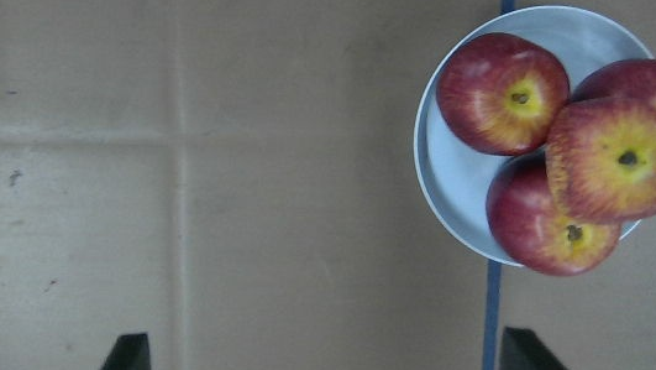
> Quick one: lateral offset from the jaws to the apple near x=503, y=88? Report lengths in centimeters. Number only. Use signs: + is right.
+11.7
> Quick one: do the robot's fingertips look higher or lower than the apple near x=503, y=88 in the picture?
lower
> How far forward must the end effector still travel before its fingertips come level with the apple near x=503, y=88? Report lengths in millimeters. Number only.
182
